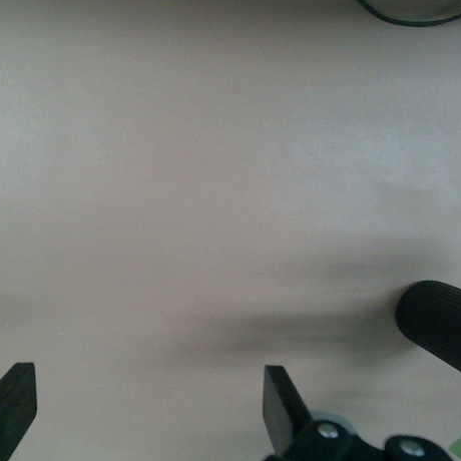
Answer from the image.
**How far would my fingertips travel in a straight line to get to the black ribbed cylinder at 451,332?
[1] 67.8 cm [2] 44.6 cm [3] 103.1 cm**
[2]

